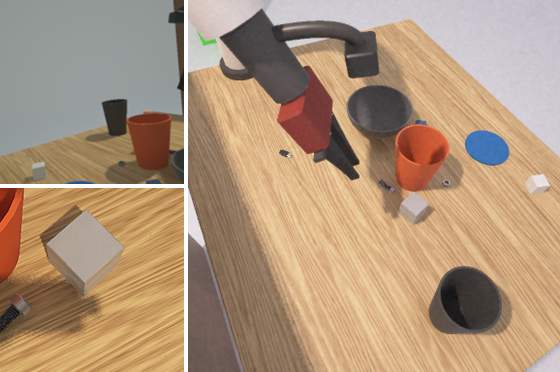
Q: Estimate how far from the lens the bolt seen at (8,316) is. In cm, please. Return JSON.
A: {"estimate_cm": 27.7}
Q: Estimate how far from the lens the spot at (1,253) is. In cm, please. Return JSON.
A: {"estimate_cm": 23.2}
Q: Estimate how far from the lens the spot at (108,342) is. In cm, please. Return JSON.
A: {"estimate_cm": 28.6}
Q: Estimate how far from the lens the cube seen at (84,252) is. In cm, please. Return JSON.
A: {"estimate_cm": 26.7}
